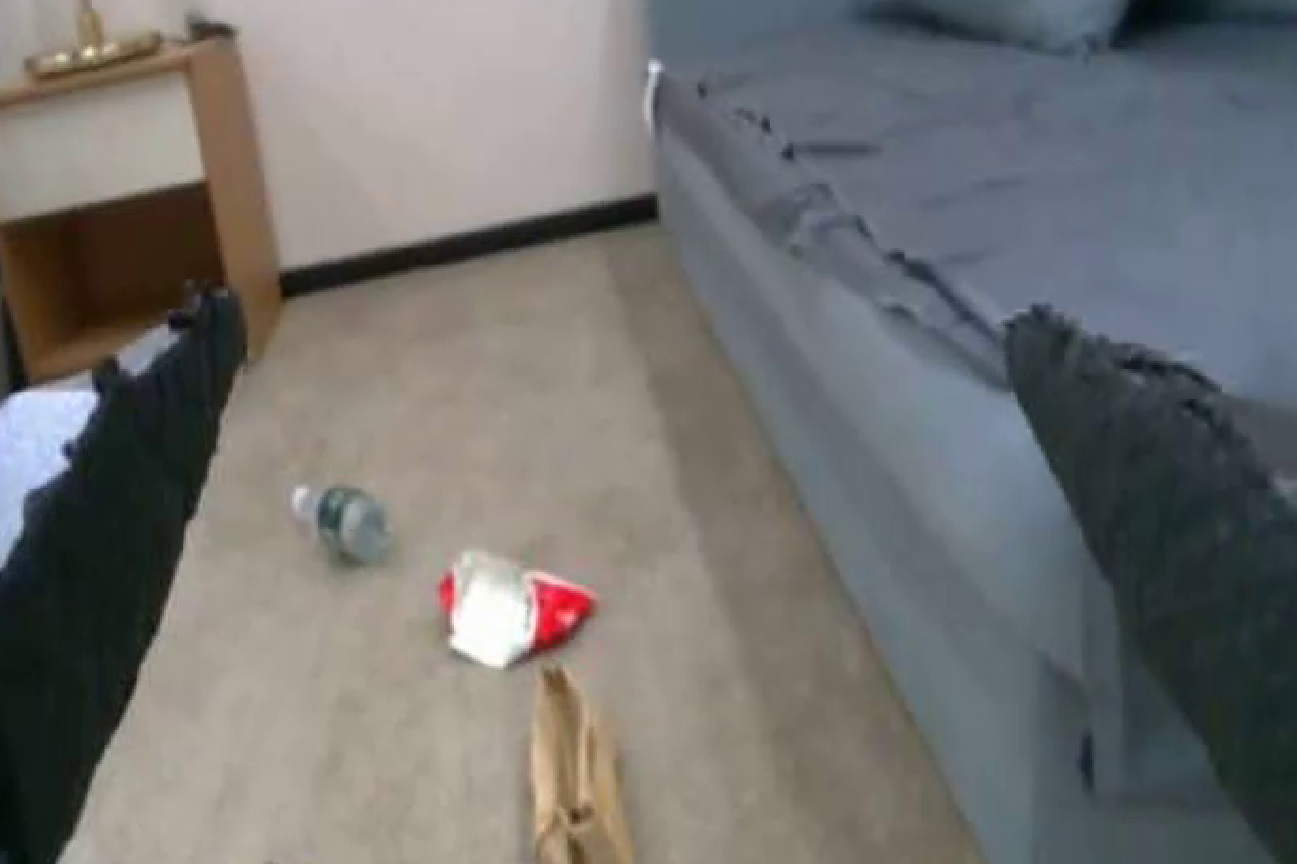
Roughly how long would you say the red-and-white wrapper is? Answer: 14.2 centimetres
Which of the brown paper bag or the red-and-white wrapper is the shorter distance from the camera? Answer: the brown paper bag
